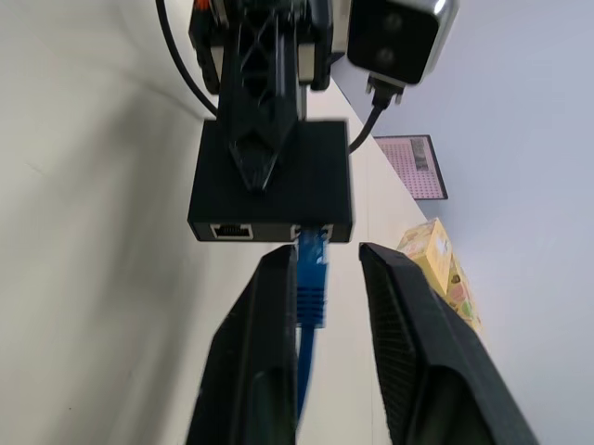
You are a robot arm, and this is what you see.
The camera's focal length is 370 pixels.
Judging by eye, pixel 394,324 is 69 millimetres from the camera.
The range from the camera to pixel 473,353 is 62 millimetres.
Measured in 3D, the distance from pixel 401,83 to pixel 39,356 is 183 millimetres.
